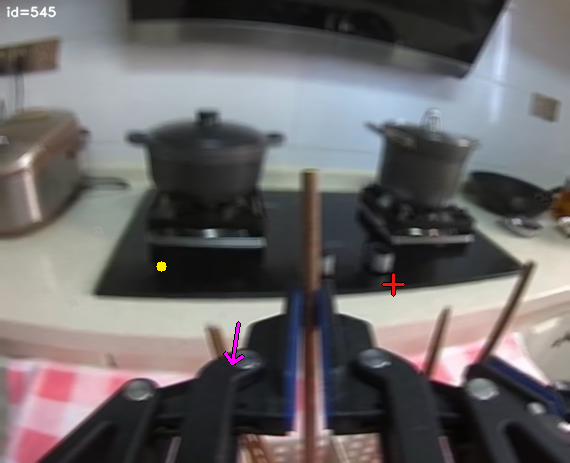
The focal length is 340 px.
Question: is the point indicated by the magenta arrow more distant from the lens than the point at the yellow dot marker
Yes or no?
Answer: No

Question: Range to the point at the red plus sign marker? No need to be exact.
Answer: ~53 cm

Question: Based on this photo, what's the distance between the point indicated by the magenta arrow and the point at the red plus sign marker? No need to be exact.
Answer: ~49 cm

